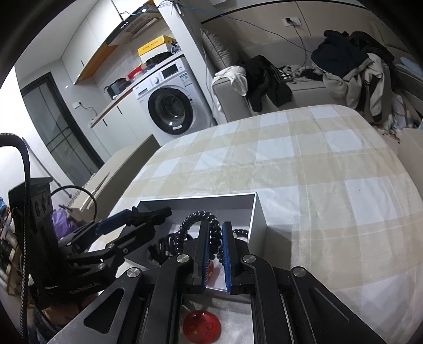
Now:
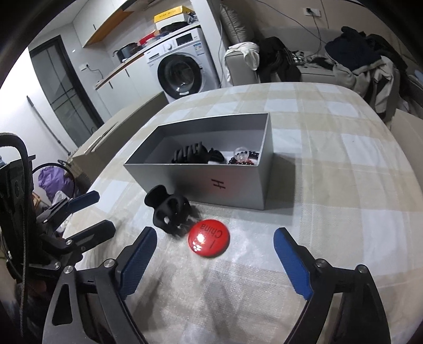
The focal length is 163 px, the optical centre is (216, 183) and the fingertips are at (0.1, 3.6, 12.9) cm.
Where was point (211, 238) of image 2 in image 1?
[203, 329]
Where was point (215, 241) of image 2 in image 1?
[207, 332]
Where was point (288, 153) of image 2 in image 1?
[283, 226]
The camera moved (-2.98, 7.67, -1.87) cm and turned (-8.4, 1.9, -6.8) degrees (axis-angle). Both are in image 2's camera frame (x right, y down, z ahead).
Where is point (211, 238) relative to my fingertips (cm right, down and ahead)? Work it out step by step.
Same point in image 1: (203, 329)
Lens distortion: too large to triangulate
Depth by eye: about 15.9 cm
Right of the camera = (x - centre x) * depth / focal length = (211 - 216) * 15.9 / 163 = -0.5 cm
Down from the camera = (y - centre y) * depth / focal length = (238 - 183) * 15.9 / 163 = 5.4 cm
Offset = (right, down, depth) - fingertips = (-0.5, 5.4, 15.9) - (0.1, 3.6, 12.9) = (-0.6, 1.8, 3.0) cm
Between the fingers? no
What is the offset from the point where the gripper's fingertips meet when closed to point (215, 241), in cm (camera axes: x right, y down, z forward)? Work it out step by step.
Same point in image 1: (207, 332)
Lens distortion: too large to triangulate
Depth by eye: about 15.5 cm
Right of the camera: about -0.1 cm
Down from the camera: about 5.7 cm
Offset = (right, down, depth) - fingertips = (-0.1, 5.7, 15.5) - (0.1, 3.6, 12.9) = (-0.2, 2.1, 2.6) cm
Between the fingers? no
